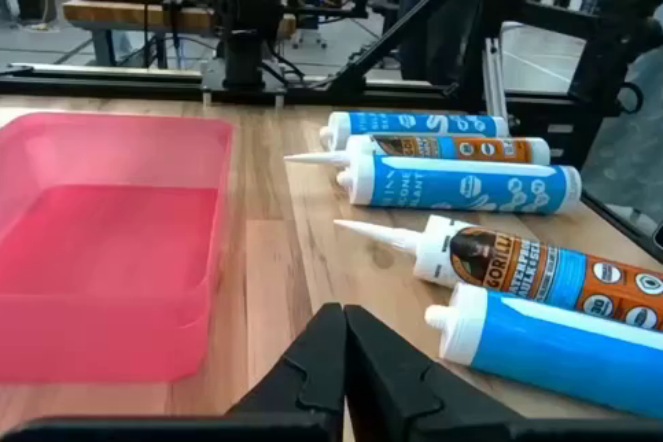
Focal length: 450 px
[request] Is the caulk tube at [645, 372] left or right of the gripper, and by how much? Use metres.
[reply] Right by 0.176 m.
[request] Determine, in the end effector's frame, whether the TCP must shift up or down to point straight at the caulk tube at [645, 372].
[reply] Down.
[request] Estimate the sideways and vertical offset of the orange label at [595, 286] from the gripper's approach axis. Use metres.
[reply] Right by 0.182 m, down by 0.069 m.
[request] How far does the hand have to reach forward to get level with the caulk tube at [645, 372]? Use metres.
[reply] Approximately 0.110 m.
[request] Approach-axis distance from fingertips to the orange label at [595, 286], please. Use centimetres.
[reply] Approximately 17.6 cm.
